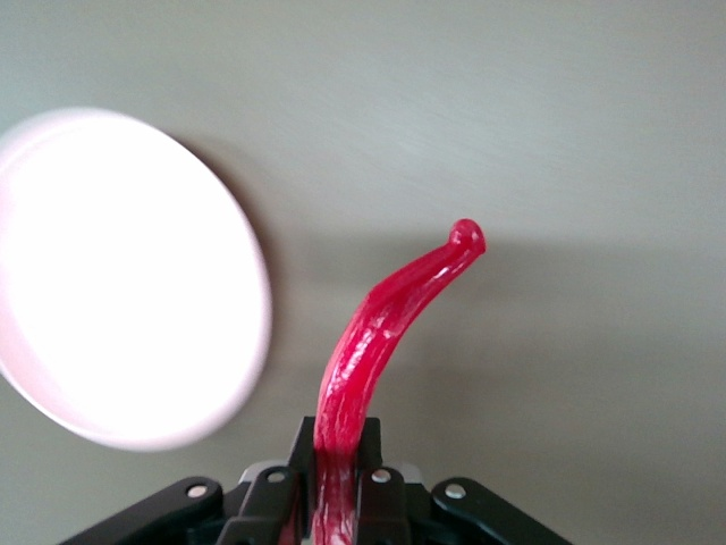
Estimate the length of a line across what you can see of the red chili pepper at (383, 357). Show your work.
Physical size ≈ 9.1 cm
Endpoints: (312, 516), (432, 249)
Size in pixels = √((432 - 312)² + (516 - 249)²) = 293 px
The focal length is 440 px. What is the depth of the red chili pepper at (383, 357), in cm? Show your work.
Distance = focal length × physical size / size in pixels = 440 × 9.1 / 293 = 13.7 cm
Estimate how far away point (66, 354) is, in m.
0.29
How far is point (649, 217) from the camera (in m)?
0.22
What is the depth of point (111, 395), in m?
0.29
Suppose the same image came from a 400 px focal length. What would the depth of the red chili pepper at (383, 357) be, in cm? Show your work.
Distance = focal length × physical size / size in pixels = 400 × 9.1 / 293 = 12.4 cm
